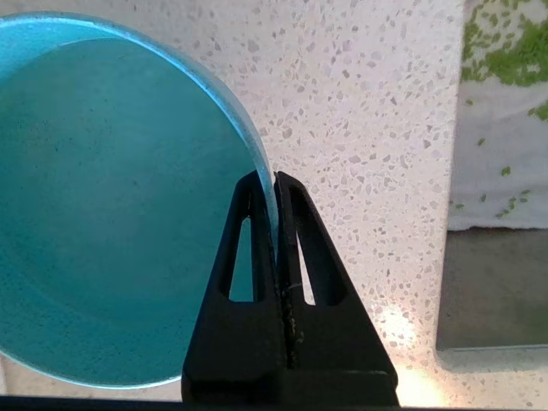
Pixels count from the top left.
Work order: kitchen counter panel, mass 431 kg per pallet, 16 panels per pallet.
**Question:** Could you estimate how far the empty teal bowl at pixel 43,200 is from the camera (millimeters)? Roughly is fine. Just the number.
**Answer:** 144

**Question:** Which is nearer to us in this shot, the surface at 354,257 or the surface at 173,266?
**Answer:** surface at 173,266

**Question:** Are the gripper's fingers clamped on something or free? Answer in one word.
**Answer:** Clamped

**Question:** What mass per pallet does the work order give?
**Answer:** 431 kg per pallet

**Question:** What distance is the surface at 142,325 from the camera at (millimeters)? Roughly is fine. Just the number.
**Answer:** 145

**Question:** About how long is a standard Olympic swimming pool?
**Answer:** A standard Olympic swimming pool is 50 metres long.

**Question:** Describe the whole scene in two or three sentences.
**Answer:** A black two-fingered gripper is holding the rim of a teal bowl above a pale speckled countertop. On the right is part of a grey surface with a white cloth or sheet on it, scattered with small green bits.

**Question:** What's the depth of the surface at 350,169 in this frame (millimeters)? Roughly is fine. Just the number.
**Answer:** 207

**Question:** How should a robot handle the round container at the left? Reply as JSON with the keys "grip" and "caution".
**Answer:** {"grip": "pinch the rim with one finger inside and one outside", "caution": "lift slowly and keep it from tilting or swinging against the counter"}

